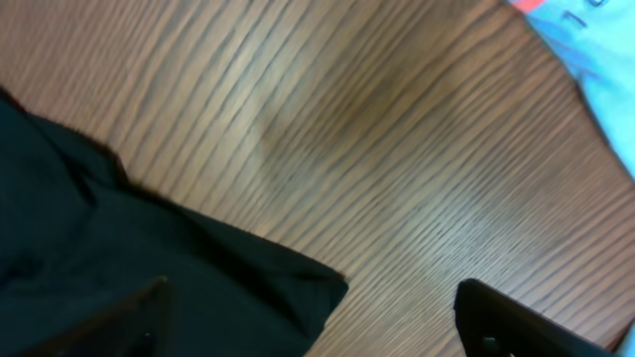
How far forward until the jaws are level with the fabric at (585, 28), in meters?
Approximately 0.112m.
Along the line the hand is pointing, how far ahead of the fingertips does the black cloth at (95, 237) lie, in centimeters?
Approximately 11.2cm.
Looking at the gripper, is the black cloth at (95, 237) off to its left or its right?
Left.
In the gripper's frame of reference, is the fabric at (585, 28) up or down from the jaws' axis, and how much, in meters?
Up 0.073m.
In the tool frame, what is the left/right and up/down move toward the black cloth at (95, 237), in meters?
Left 0.154m and down 0.060m.
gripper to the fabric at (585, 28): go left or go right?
Right.
